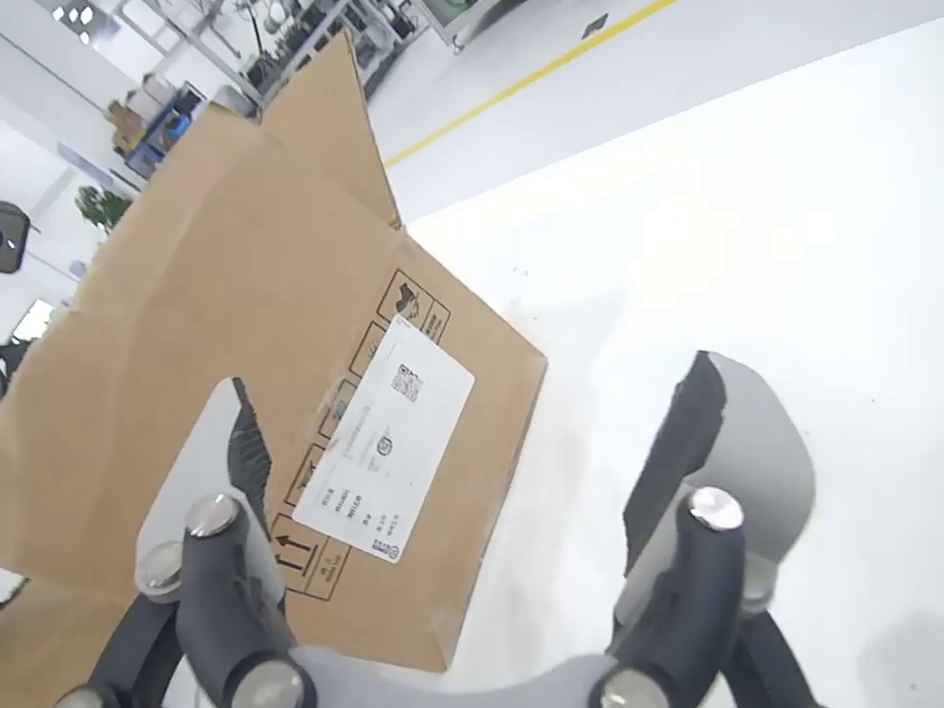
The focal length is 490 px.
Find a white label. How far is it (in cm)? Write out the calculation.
Pixel: (371, 480)
Edge pixels: (342, 541), (439, 347)
Apparent span = sqrt((439 - 342)**2 + (541 - 347)**2) = 217 px
Actual span ~ 12.9 cm
Distance = focal length * actual span / apparent span = 490 * 12.9 / 217 = 29.1 cm
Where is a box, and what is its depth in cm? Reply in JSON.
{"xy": [263, 257], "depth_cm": 24.5}
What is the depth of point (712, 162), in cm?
36.7
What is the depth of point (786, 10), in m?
1.342
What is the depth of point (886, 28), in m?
1.060
